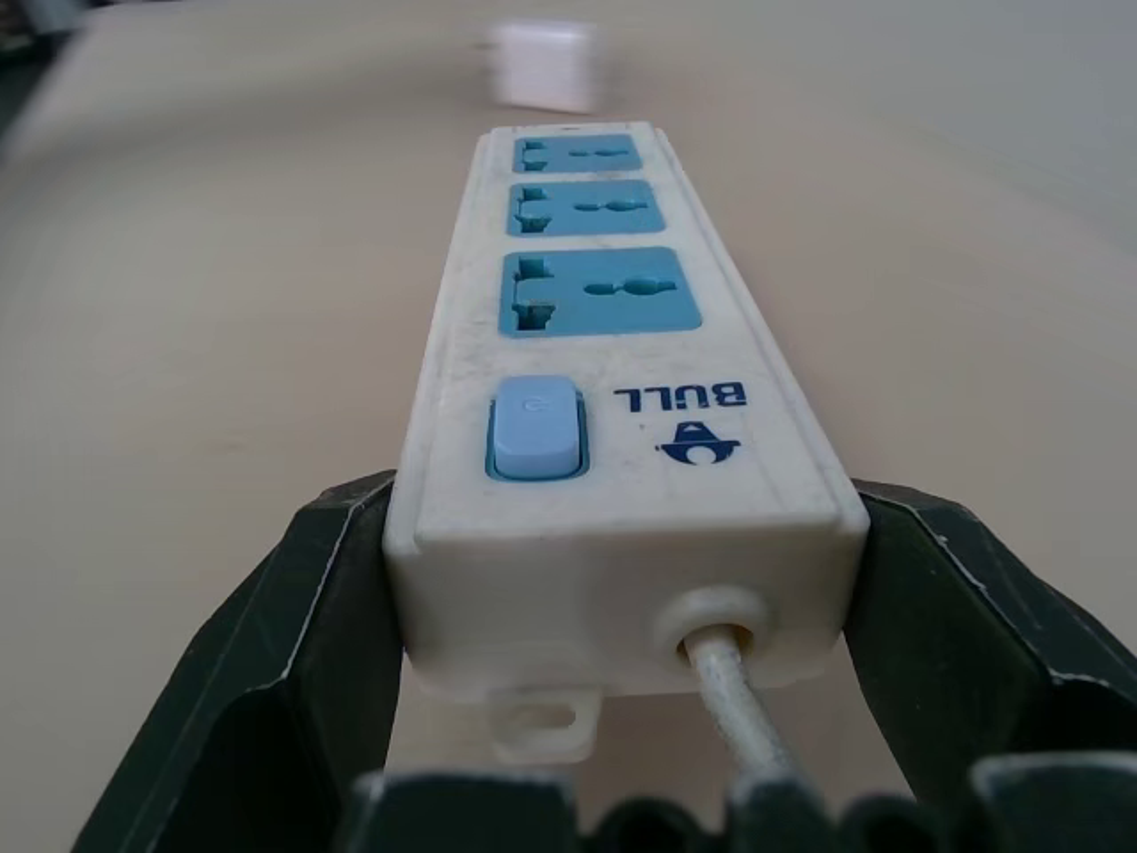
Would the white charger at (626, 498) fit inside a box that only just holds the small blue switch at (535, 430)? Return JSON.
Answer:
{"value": "no"}
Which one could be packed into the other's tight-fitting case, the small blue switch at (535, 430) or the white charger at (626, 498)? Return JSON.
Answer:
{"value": "the small blue switch"}
